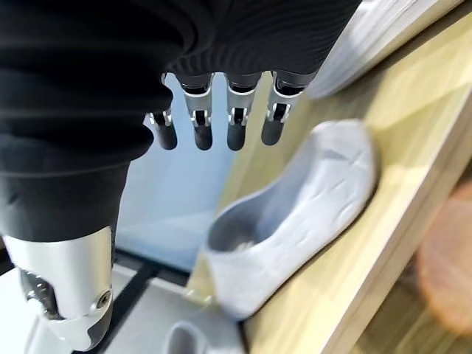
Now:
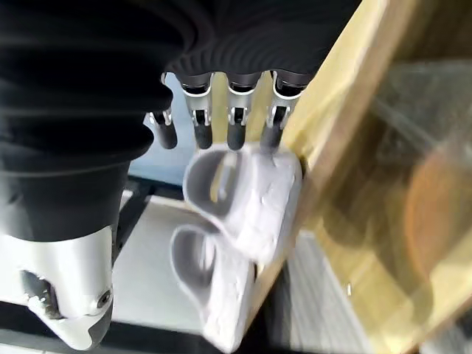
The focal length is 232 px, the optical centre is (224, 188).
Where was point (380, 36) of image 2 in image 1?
[412, 207]
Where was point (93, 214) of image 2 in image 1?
on the gripper
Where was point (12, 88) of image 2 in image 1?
on the gripper
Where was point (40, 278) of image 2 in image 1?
on the gripper
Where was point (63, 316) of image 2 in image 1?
on the gripper
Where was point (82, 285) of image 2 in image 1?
on the gripper
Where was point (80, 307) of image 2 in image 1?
on the gripper
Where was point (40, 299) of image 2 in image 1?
on the gripper
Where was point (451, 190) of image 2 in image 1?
out of view
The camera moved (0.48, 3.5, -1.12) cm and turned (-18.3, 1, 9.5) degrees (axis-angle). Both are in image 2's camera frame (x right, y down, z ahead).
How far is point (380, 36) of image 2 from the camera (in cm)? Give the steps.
Match in image 1: (412, 207)
Lens distortion: small
Without the rotation = (412, 207) rotated by (18.3, -1, -9.5) degrees = (408, 100)
Shift in y = 100 - 36 = 64 px
Pixels from centre = 100 - 188 = -88 px
Depth = (focal length * move down - pixels from centre * move ahead) / shift = (232 * 3.5 - (-88) * (-1.12)) / 64 = (812 - 98.56) / 64 = 713.44 / 64 = 11.1 cm
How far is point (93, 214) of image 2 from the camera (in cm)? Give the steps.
Match in image 1: it moves with the camera, so can't triangulate
Depth by eye ~ 6.7 cm
